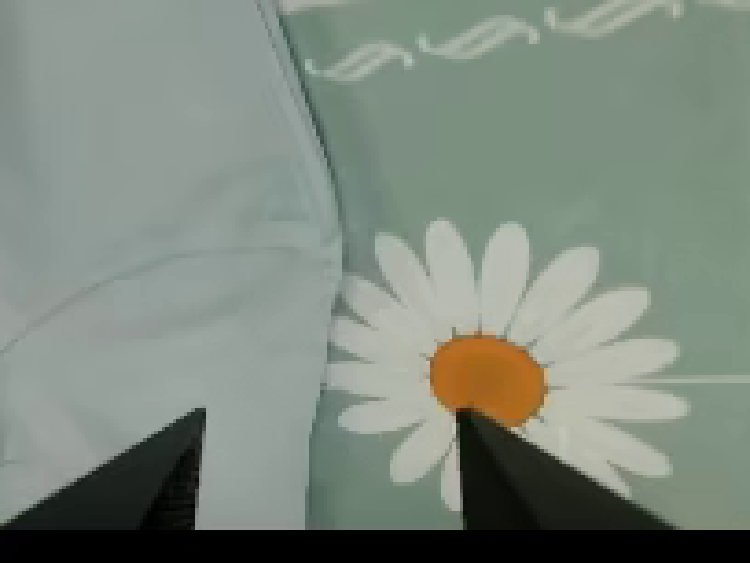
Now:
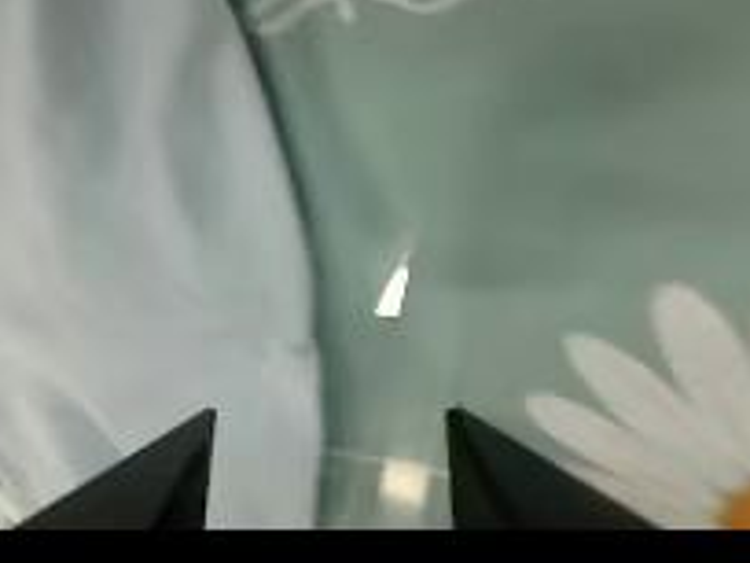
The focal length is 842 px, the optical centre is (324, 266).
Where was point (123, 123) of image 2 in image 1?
[58, 174]
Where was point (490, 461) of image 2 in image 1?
on the gripper
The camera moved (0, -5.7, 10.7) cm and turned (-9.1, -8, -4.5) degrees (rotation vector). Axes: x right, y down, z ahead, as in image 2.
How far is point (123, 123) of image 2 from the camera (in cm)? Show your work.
Same point in image 1: (58, 174)
Lens distortion: small
Corrected for the turn = (58, 174) rotated by (9.1, 8, 4.5) degrees = (190, 24)
Shift in y = 24 − 123 = -99 px
Pixels from centre = 24 − 266 = -242 px
Depth = (focal length × move down − pixels from centre × move ahead) ÷ shift = (842 × (-5.7) − (-242) × 10.7) ÷ (-99) = (-4799.4 − (-2589.4)) ÷ (-99) = -2210 ÷ (-99) = 22.3 cm
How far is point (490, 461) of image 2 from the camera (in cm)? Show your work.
Same point in image 1: it moves with the camera, so can't triangulate
Depth by eye ≈ 16.2 cm
